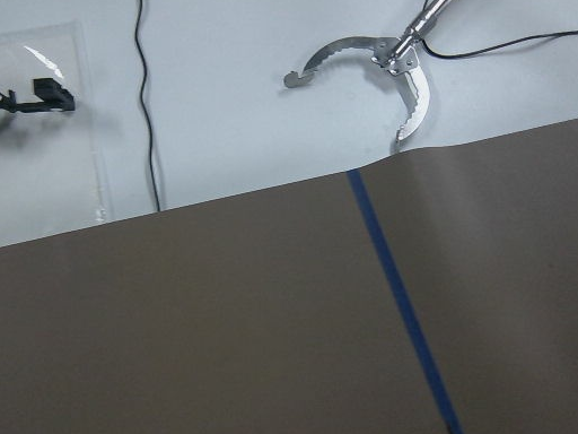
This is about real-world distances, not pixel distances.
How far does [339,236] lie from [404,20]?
13.68 inches

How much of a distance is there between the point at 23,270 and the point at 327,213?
0.232 metres

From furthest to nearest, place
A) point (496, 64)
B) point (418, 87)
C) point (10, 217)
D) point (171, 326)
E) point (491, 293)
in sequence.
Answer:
point (496, 64) → point (418, 87) → point (10, 217) → point (491, 293) → point (171, 326)

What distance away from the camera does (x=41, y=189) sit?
1.698 ft

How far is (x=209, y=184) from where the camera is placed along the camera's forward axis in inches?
20.93

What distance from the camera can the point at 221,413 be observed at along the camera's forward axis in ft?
1.143

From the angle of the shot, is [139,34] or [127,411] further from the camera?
[139,34]

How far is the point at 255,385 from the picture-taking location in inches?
14.05

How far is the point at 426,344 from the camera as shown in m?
0.376

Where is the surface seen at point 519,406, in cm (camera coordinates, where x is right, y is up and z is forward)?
(15.9, -13.1, 36.3)

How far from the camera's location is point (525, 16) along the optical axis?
0.652 metres

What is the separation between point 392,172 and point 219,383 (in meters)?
0.213

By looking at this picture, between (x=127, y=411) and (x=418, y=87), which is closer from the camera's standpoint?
(x=127, y=411)

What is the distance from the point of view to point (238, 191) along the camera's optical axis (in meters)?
0.530

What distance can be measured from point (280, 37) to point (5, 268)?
391mm

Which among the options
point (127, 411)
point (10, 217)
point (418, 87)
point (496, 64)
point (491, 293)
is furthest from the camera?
point (496, 64)

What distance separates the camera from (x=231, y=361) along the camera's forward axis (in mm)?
363

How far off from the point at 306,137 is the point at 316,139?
0.011 meters

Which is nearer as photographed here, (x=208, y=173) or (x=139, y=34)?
(x=208, y=173)

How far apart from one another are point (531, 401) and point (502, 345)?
4.1 centimetres

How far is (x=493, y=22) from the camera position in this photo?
645 mm

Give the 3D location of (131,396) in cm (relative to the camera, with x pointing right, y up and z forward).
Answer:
(-10.7, -12.2, 34.9)

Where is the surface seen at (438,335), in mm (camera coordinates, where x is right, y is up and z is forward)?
(108, -85, 379)
